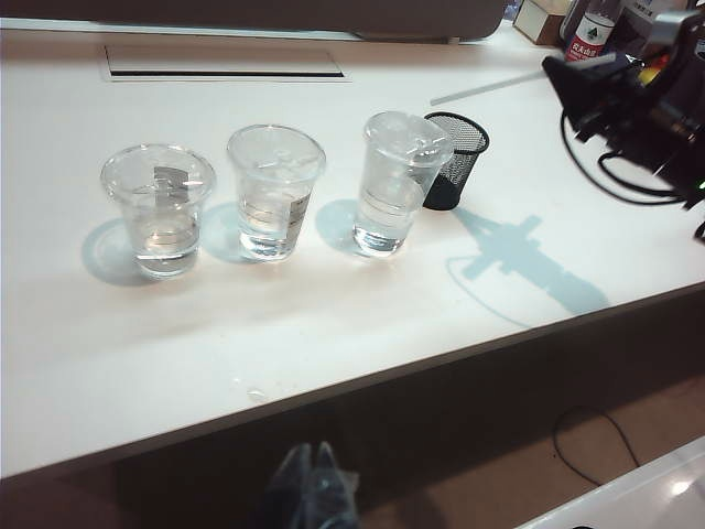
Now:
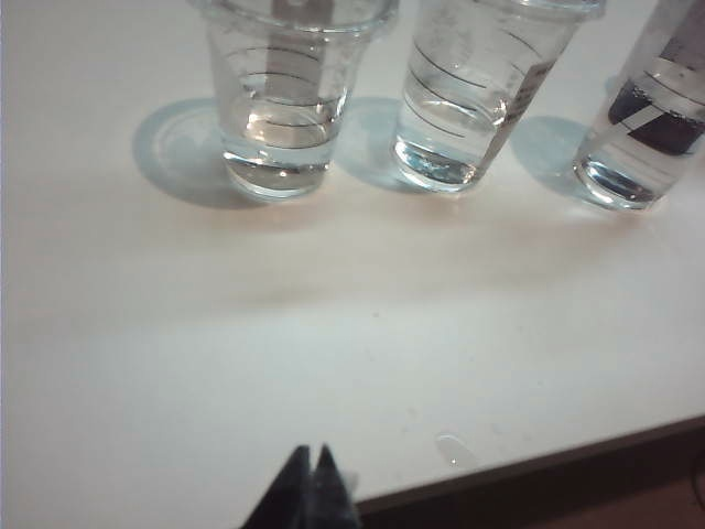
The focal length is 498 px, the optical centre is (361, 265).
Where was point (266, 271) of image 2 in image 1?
[161, 318]
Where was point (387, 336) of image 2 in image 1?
[227, 345]
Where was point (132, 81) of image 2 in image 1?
[75, 211]
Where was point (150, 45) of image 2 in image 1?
[84, 184]
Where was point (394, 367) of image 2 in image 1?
[230, 360]
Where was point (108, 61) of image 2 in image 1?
[58, 199]
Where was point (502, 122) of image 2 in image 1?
[289, 226]
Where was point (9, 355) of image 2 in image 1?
[32, 374]
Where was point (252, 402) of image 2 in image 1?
[155, 383]
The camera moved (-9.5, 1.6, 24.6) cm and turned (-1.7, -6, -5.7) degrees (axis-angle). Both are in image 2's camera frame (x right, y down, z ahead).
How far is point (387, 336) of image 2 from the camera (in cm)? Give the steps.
Same point in image 1: (227, 345)
Lens distortion: small
With the camera's turn undone = (227, 345) rotated by (1.7, 6, 5.7) degrees = (276, 318)
Disparity in x = 276 - 387 = -111 px
Pixels from centre = 276 - 361 = -85 px
Depth = (focal length * move right - pixels from centre * move ahead) / disparity = (498 * (-9.5) - (-85) * 24.6) / (-111) = (-4731 - (-2091)) / (-111) = -2640 / (-111) = 23.8 cm
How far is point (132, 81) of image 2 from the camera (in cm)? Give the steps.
Same point in image 1: (75, 211)
Lens distortion: small
With the camera's turn undone = (75, 211) rotated by (1.7, 6, 5.7) degrees = (147, 175)
Disparity in y = 175 - 81 = 94 px
Pixels from centre = 175 - 265 = -90 px
Depth = (focal length * move down - pixels from centre * move ahead) / disparity = (498 * 1.6 - (-90) * 24.6) / 94 = (796.8 - (-2214)) / 94 = 3010.8 / 94 = 32.0 cm
